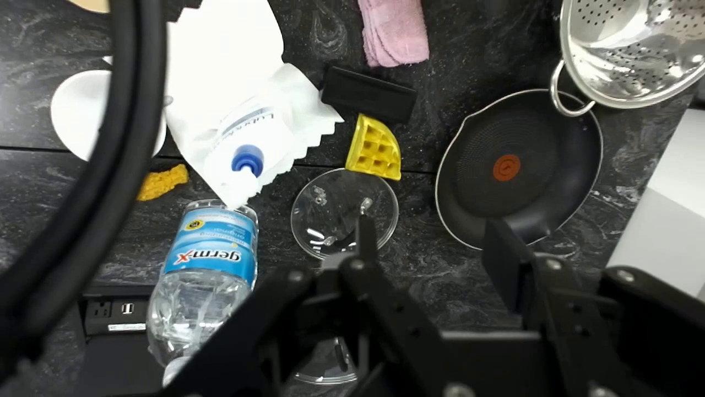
Looking at the picture, what's the actual width of the yellow waffle at x=374, y=148?
(A) 3.7 centimeters
(B) 7.1 centimeters
B
Find which of the black pan at x=495, y=143 and the pink cloth at x=394, y=30 lies farther from the camera.
(A) the black pan
(B) the pink cloth
A
Estimate the camera's range to the yellow waffle at x=374, y=148.
(A) 26.7 centimeters
(B) 12.7 centimeters
(C) 117.8 centimeters
(D) 56.1 centimeters
D
What is the Euclidean distance between the pink cloth at x=394, y=30 and the black pan at x=495, y=143?
(A) 43.9 centimeters
(B) 79.4 centimeters
(C) 13.4 centimeters
(D) 24.2 centimeters
D
